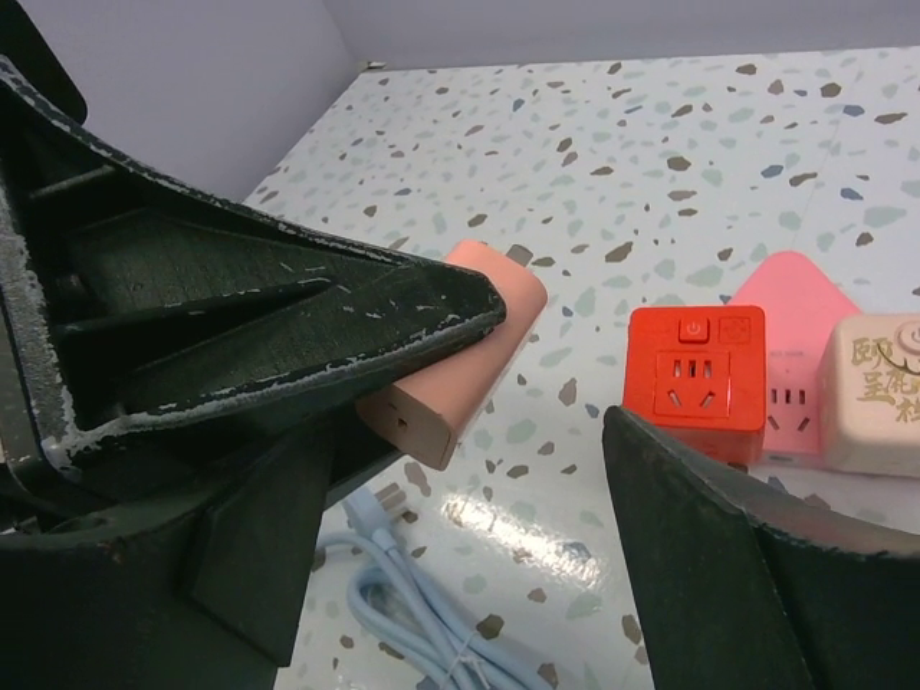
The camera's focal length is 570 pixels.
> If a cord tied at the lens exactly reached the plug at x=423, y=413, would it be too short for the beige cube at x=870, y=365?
yes
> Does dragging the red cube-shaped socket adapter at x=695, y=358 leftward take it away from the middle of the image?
no
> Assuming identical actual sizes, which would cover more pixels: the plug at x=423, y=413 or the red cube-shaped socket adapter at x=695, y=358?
the plug
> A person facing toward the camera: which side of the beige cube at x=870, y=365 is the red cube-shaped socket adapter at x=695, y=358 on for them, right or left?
right
